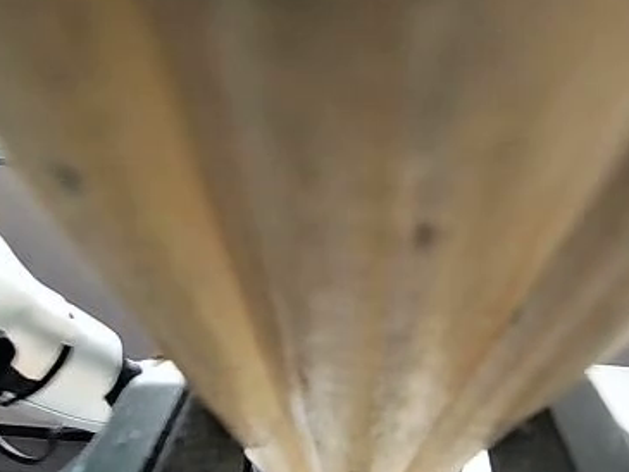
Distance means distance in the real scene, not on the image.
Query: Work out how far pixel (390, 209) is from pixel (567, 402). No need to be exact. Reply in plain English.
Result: About 4 centimeters, straight-line.
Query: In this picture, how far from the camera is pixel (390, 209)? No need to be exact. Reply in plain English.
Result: Looks like 5 centimeters.
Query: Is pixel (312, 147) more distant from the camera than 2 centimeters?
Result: Yep.
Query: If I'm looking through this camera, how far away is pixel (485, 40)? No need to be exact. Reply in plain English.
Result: Its depth is about 4 centimeters.
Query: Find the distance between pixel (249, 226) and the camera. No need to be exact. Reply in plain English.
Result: Roughly 5 centimeters from the viewpoint.
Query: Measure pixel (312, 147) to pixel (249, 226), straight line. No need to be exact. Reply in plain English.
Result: About 1 centimeter apart.
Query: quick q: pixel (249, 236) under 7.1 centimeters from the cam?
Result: Yep.
